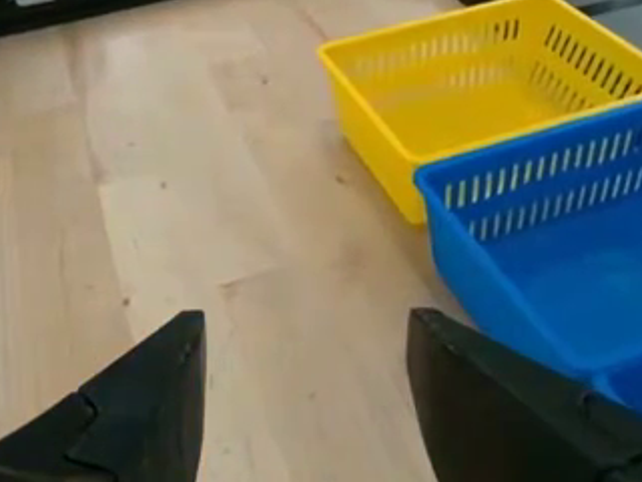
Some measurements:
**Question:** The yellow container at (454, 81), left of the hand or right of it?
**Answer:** right

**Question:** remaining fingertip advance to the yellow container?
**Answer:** ~30.9 cm

